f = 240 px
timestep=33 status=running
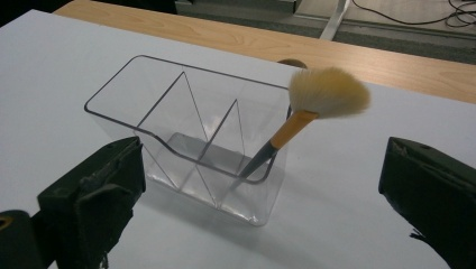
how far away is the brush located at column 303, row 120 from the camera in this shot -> 3.9 in
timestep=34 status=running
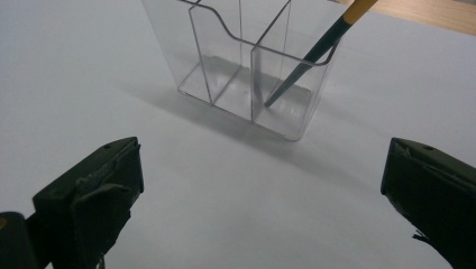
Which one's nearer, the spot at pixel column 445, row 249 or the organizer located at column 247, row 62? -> the spot at pixel column 445, row 249
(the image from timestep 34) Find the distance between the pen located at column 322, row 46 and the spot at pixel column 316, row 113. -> 3.5 in
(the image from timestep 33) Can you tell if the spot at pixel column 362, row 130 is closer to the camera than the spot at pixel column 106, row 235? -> nope
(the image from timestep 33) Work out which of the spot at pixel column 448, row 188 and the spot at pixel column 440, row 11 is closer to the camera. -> the spot at pixel column 448, row 188
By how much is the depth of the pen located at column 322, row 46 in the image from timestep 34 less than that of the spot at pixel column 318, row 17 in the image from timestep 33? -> 57.3 in
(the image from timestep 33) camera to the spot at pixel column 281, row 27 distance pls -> 61.4 in
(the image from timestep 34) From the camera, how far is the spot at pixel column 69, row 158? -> 8.2 in
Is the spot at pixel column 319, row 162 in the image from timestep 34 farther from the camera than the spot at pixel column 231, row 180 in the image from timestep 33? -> yep
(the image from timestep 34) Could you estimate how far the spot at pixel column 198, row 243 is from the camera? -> 6.7 in
